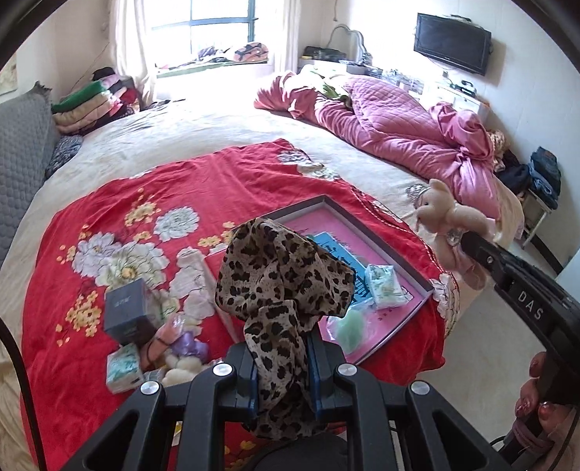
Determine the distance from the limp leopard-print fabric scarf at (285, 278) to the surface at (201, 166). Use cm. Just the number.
64.9
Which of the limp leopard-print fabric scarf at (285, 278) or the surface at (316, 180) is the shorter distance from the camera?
limp leopard-print fabric scarf at (285, 278)
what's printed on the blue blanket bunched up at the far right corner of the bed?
The bunched-up blanket there is pink, not blue.
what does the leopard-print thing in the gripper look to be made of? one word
Fabric
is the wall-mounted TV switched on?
No, its screen is dark.
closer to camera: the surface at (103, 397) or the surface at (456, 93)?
surface at (103, 397)
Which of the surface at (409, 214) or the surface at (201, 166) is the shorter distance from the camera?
surface at (409, 214)
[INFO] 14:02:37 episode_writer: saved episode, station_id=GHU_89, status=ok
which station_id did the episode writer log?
GHU_89
